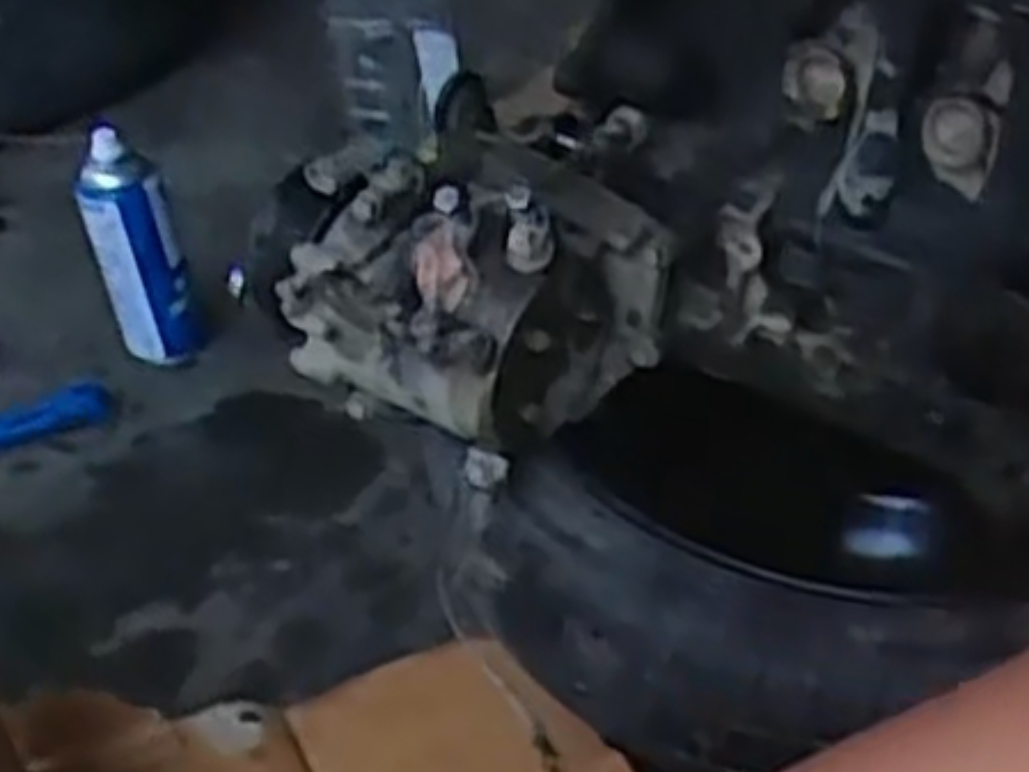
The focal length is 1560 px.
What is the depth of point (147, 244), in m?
1.201
